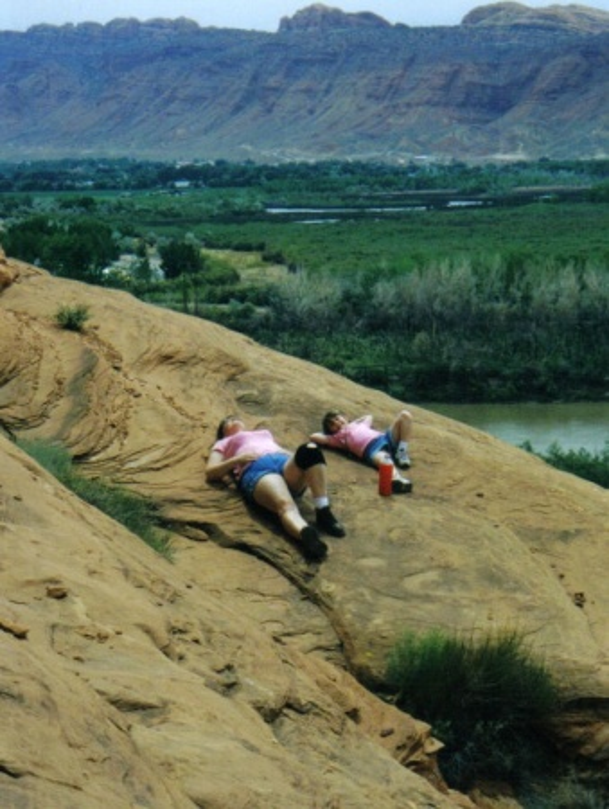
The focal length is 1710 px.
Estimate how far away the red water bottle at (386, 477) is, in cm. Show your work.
Edges: (386, 461), (384, 497)
Actual span ~ 24.3 cm
Span in the image = sqrt((386 - 384)**2 + (497 - 461)**2) = 36 px
Depth = focal length * actual span / span in the image = 1710 * 24.3 / 36 = 1154.2 cm
